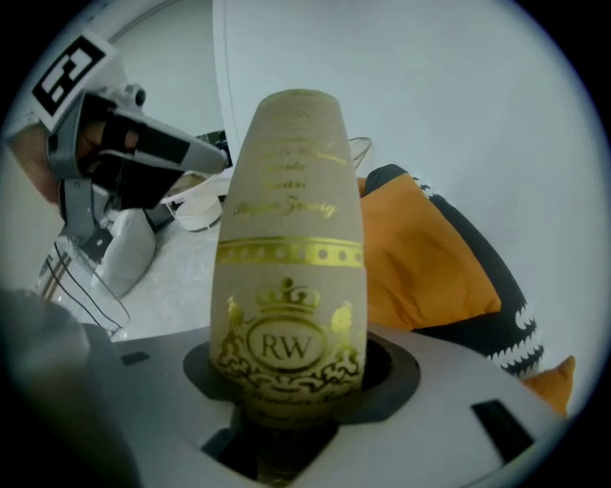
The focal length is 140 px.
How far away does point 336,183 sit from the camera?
6.8 centimetres

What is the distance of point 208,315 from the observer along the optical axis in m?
0.703

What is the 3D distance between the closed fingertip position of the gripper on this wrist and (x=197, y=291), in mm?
1015

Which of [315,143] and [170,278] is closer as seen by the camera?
[315,143]

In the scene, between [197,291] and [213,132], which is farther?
[213,132]

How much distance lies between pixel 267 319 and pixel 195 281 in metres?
1.111

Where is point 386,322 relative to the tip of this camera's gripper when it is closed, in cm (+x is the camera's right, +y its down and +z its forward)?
(19.1, 11.9, 16.5)

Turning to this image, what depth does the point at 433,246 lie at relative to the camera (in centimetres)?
24.5

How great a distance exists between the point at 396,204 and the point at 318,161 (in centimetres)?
40.3

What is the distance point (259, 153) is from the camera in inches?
2.78

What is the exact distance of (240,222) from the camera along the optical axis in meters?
0.062

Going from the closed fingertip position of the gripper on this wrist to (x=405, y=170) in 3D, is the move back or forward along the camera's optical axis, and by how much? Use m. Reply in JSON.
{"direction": "forward", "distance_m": 0.406}

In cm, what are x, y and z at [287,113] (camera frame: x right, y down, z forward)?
(-1.0, -8.3, 7.2)

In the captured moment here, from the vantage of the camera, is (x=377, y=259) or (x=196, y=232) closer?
(x=377, y=259)

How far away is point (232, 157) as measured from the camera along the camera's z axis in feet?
4.018

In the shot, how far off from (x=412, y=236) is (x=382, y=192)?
23.6cm

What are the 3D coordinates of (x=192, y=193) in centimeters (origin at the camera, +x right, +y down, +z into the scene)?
(-111.8, -52.0, 120.4)

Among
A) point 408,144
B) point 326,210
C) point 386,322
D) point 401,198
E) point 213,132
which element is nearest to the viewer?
point 326,210

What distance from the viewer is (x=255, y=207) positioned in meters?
0.063

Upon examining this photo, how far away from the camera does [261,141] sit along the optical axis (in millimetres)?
73

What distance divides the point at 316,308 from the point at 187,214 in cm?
147.8

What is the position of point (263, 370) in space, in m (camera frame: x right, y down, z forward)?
(-0.016, 0.050, 0.046)

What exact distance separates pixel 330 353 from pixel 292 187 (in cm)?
7.3

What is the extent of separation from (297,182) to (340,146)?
40 millimetres

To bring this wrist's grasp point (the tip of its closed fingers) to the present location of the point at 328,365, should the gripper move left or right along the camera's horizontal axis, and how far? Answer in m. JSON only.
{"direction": "right", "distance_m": 0.017}

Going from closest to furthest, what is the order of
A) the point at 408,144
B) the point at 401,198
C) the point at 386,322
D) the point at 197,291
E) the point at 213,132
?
1. the point at 386,322
2. the point at 401,198
3. the point at 408,144
4. the point at 197,291
5. the point at 213,132

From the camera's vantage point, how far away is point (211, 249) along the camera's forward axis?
3.443 ft
